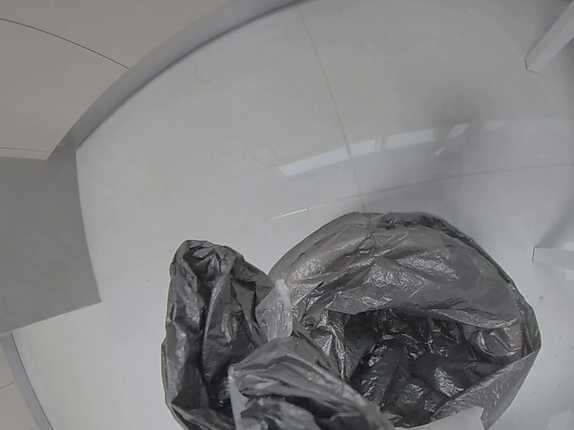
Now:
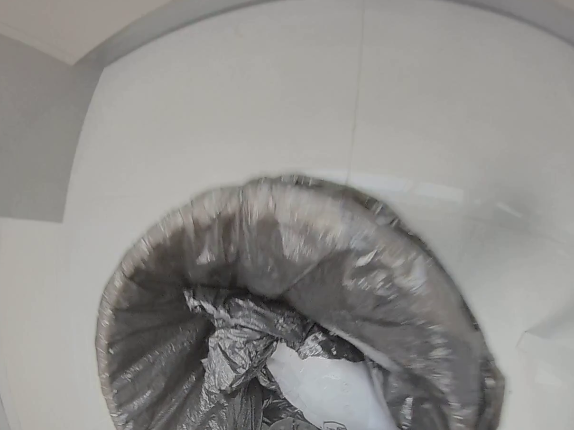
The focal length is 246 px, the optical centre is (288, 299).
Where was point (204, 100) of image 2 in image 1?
[199, 148]
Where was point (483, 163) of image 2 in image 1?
[456, 126]
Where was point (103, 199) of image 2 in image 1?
[136, 265]
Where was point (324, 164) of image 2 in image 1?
[333, 171]
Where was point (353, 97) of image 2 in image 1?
[333, 106]
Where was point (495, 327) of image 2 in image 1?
[509, 251]
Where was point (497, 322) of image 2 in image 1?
[509, 246]
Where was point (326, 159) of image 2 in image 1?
[332, 167]
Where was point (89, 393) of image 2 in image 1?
out of view
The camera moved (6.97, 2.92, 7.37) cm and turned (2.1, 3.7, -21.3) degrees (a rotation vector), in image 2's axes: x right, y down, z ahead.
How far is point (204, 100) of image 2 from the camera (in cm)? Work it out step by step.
Same point in image 1: (199, 148)
Lens distortion: too large to triangulate
Estimated depth ≈ 36.9 cm
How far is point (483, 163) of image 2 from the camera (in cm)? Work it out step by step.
Same point in image 1: (456, 126)
Lens distortion: too large to triangulate
Estimated depth ≈ 25.5 cm
